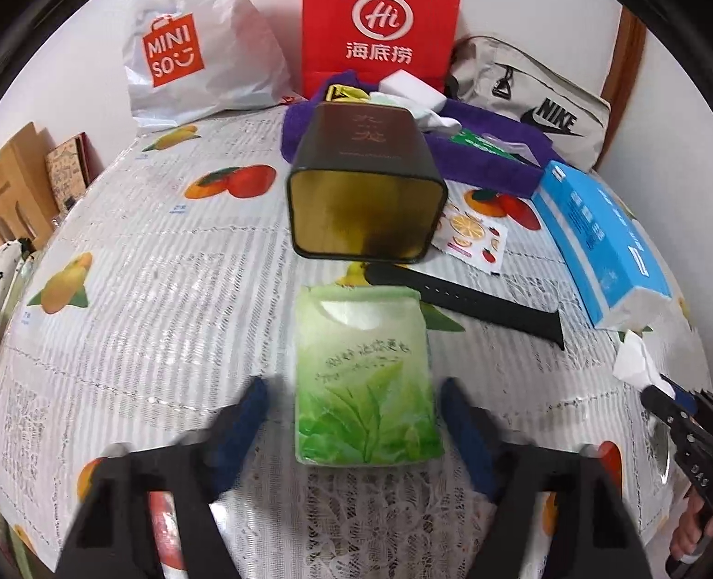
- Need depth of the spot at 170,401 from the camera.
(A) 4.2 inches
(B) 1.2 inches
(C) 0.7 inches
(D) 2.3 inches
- (A)
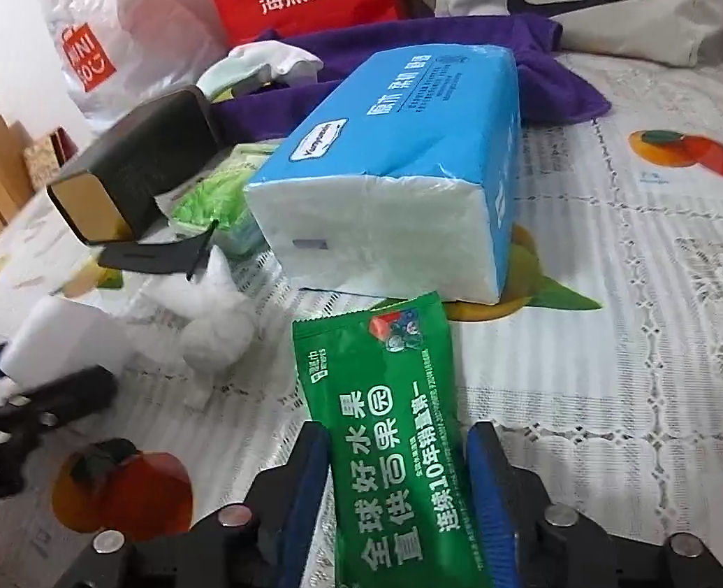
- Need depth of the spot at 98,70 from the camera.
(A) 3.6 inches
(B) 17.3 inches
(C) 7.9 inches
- (B)
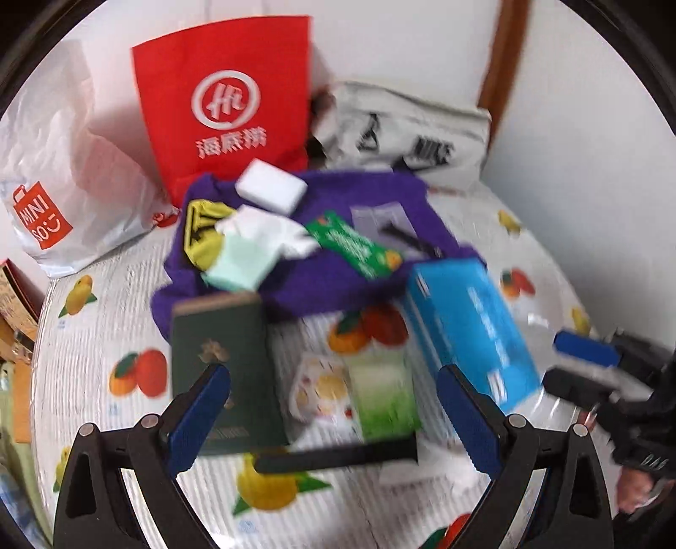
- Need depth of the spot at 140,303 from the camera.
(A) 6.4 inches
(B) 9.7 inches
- (B)
